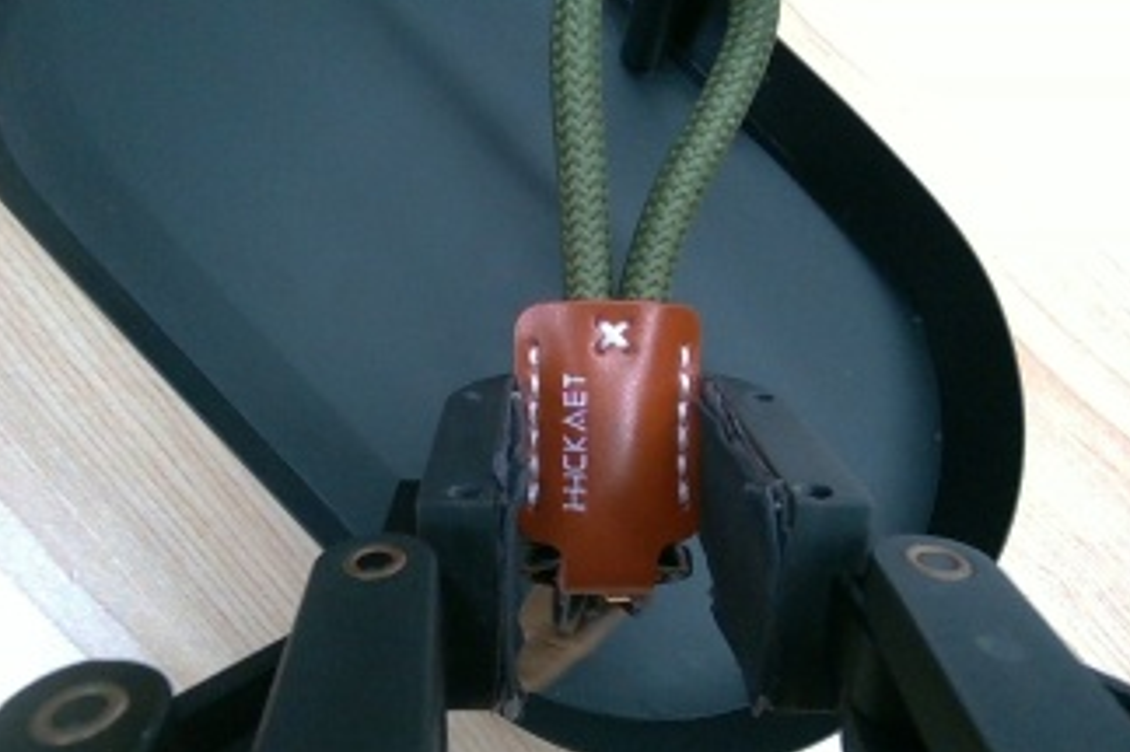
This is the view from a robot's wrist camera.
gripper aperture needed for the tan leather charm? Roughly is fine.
approx. 2 centimeters
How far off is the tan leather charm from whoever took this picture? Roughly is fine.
approx. 9 centimeters
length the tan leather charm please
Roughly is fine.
approx. 3 centimeters
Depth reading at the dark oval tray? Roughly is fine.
approx. 20 centimeters
